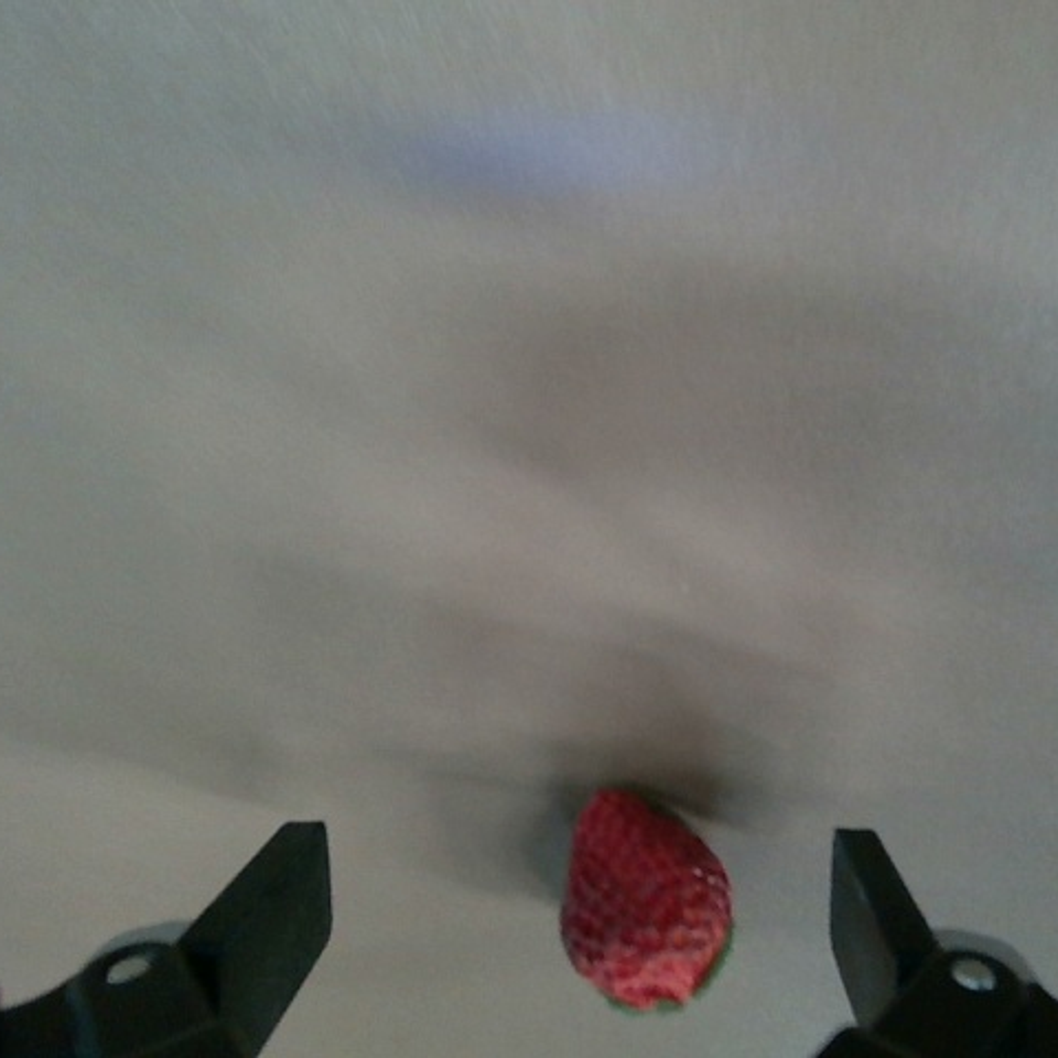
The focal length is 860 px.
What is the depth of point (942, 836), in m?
0.164
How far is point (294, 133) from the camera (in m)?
0.124
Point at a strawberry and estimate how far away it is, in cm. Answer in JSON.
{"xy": [644, 900], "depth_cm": 14.5}
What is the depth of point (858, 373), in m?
0.132
